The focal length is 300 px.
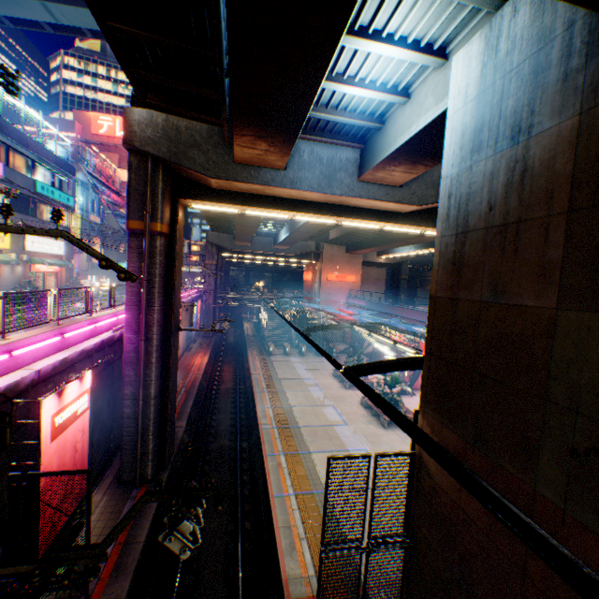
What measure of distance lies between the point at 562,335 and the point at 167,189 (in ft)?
44.0

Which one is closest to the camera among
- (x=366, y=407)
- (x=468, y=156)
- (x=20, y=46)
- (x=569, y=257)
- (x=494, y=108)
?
(x=569, y=257)

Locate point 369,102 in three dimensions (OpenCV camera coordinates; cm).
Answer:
(241, -681, 1035)

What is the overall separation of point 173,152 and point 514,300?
1233 cm

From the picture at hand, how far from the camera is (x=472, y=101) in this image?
6.80 m

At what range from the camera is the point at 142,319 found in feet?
40.2

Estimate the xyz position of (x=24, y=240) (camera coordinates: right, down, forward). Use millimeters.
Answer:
(-21683, -4691, 23641)

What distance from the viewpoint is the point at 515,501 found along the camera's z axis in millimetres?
5270

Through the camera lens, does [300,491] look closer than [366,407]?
Yes

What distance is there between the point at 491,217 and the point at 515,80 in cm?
255

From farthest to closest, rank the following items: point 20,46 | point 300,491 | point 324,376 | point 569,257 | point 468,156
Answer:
1. point 20,46
2. point 324,376
3. point 300,491
4. point 468,156
5. point 569,257

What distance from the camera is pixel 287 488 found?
13.3 meters

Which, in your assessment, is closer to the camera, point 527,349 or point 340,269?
point 527,349

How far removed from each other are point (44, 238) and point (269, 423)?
2493 cm

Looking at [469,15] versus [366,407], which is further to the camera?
[366,407]

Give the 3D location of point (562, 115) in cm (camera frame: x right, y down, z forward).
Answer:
(425, -297, 484)

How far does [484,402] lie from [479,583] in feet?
11.6

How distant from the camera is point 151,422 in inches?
510

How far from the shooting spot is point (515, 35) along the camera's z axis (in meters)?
5.79

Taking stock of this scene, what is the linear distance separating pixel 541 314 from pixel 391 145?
26.0 feet

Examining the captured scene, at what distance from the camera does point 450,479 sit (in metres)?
6.81

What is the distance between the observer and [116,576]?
29.5 feet

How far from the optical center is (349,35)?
720 centimetres
